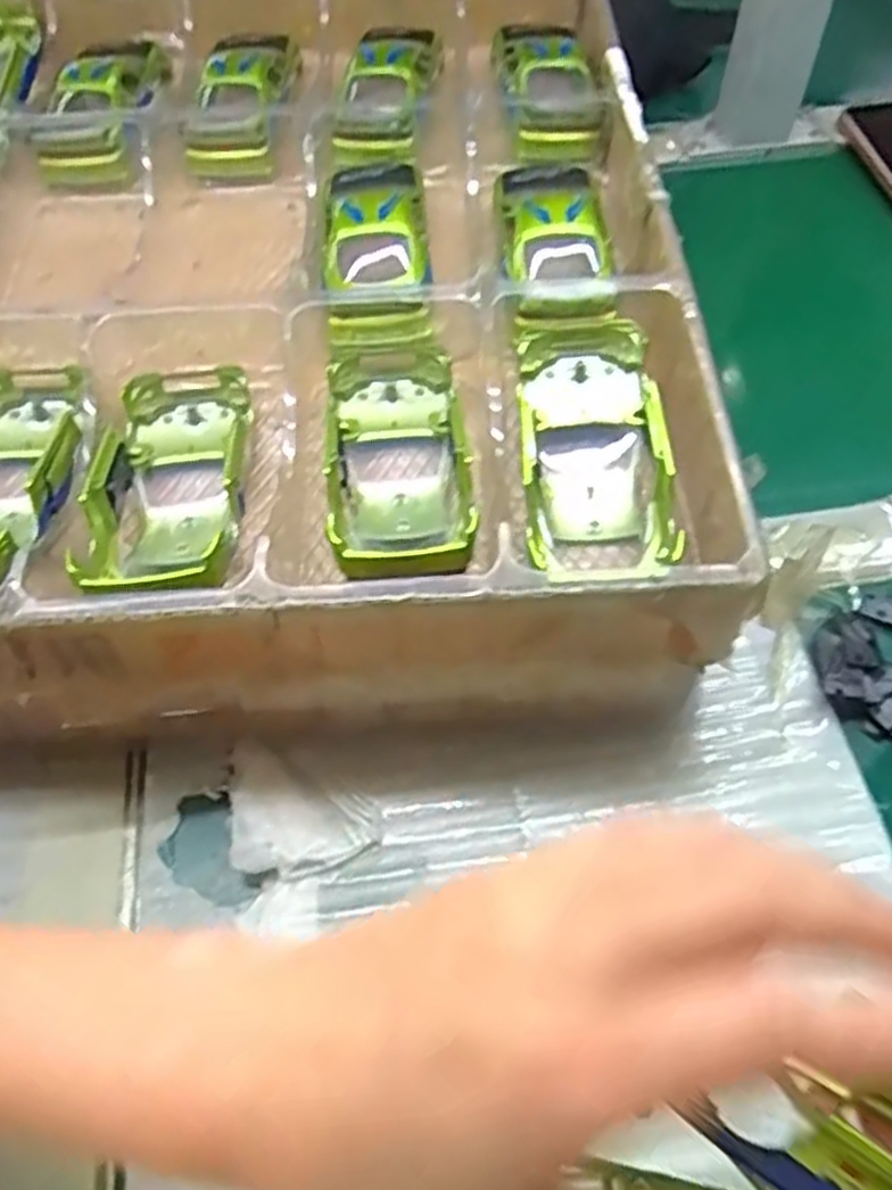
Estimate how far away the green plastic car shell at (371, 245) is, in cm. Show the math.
Edge pixels: (368, 166), (385, 346)
True size ≈ 8.5 cm
Apparent size = √((385 − 368)² + (346 − 166)²) = 181 px
Focal length ≈ 880 px
Depth = focal length × true size / apparent size = 880 × 8.5 / 181 = 41.3 cm
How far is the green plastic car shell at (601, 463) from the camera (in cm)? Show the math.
Edge pixels: (589, 317), (610, 579)
True size ≈ 10.5 cm
Apparent size = √((610 − 589)² + (579 − 317)²) = 263 px
Depth = focal length × true size / apparent size = 880 × 10.5 / 263 = 35.1 cm
